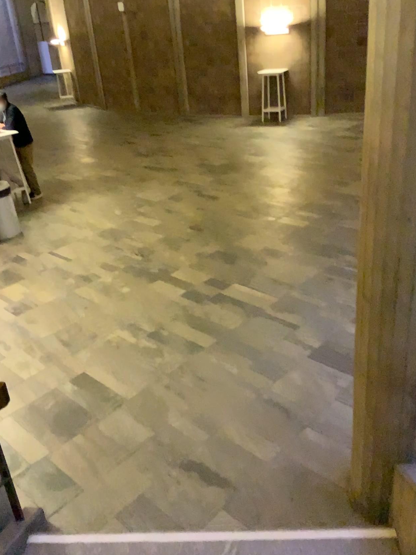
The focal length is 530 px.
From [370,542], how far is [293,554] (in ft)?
1.34

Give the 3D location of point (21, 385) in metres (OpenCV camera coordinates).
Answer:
(-1.53, 0.88, 4.38)

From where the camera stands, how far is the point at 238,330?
16.1ft

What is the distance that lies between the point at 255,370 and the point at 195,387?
1.68 ft

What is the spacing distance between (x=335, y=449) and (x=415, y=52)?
2518 mm

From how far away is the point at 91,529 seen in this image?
9.96ft

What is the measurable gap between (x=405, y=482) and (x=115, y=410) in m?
2.21

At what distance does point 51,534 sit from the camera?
294 cm

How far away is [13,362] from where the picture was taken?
4.68m

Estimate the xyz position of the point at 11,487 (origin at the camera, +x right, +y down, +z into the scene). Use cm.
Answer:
(-112, 120, 307)

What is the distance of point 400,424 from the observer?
8.40ft

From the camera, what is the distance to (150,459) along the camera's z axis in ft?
11.6

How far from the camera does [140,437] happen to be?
3744 millimetres

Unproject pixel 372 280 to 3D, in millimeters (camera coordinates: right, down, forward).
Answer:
(727, 12, 2331)

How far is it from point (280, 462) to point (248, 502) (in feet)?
1.26

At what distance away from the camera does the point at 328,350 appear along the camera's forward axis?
4.48 m

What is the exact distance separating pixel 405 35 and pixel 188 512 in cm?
267

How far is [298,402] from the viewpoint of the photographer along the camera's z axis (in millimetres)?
3904
